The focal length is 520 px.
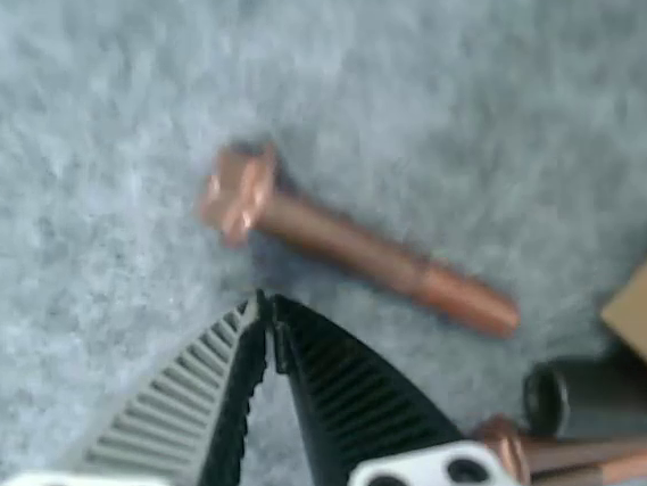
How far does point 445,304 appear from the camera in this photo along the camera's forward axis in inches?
5.00

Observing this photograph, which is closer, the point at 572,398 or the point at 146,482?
the point at 146,482

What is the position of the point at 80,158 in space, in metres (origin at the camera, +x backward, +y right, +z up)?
(-0.111, -0.053, 0.018)

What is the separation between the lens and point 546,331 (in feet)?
0.461

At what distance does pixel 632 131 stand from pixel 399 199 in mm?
56

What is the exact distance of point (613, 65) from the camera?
11.5 cm

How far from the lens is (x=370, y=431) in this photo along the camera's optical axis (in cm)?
9.0

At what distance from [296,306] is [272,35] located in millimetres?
61

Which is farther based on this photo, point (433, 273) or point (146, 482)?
point (433, 273)

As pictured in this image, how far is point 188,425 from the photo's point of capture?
0.290 ft

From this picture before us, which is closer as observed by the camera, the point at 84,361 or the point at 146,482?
the point at 146,482

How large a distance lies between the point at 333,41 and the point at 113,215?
2.44 inches

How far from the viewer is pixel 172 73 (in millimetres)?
106

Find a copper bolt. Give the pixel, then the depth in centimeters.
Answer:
(355, 243), 11.8 centimeters

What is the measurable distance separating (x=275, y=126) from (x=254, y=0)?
2.5 cm

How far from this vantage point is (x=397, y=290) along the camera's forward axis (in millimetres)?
126

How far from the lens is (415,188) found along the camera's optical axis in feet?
0.398

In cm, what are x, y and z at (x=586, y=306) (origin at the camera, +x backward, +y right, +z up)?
(-13.9, 6.9, -1.7)
